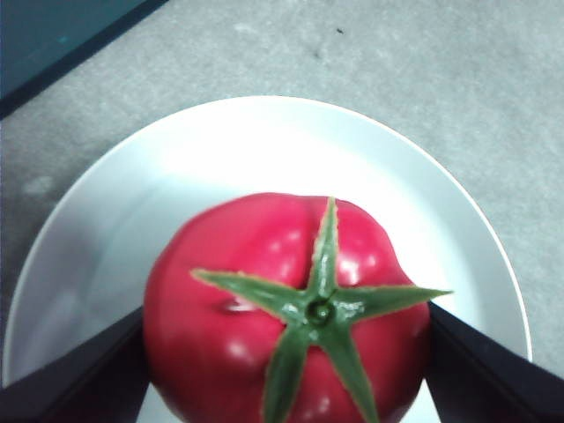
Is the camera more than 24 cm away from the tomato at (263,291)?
no

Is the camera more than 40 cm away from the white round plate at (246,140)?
no

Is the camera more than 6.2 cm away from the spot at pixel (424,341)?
yes

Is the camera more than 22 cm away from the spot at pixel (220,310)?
no

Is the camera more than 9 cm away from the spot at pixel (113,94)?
yes

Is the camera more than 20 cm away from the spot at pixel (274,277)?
no

